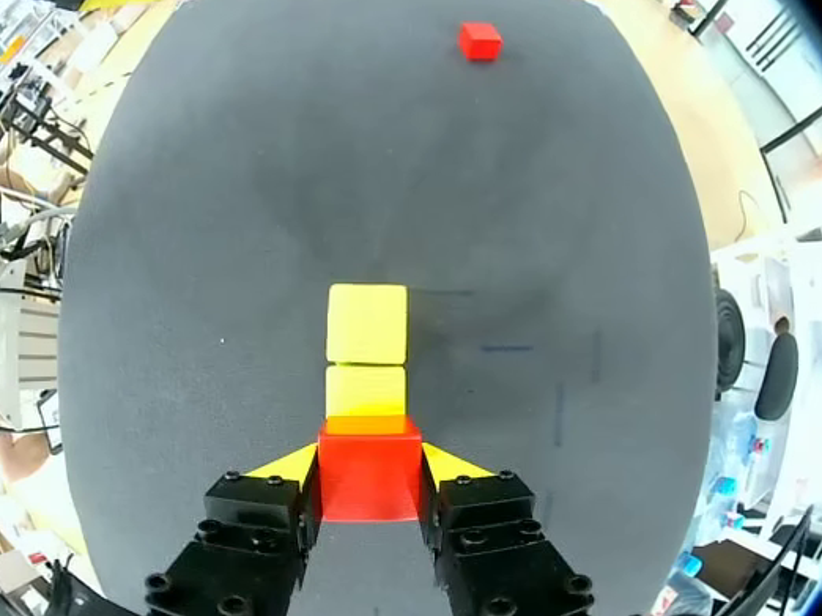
1. The yellow cube at column 366, row 315 — how wide is it in reality? Measure in centimetres.
~3.0 centimetres
